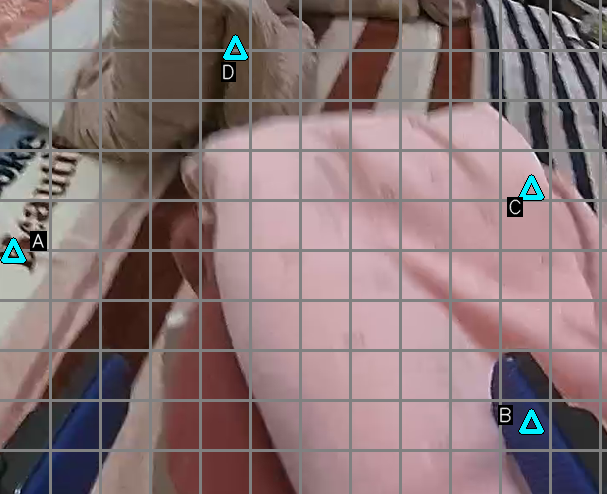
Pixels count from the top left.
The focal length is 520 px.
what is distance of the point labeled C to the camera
approximately 0.199 meters
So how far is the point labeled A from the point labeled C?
approximately 0.502 meters
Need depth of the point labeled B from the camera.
approximately 0.093 meters
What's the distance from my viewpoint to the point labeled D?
approximately 0.490 meters
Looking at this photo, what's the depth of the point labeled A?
approximately 0.495 meters
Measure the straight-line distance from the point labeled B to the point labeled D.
approximately 0.474 meters
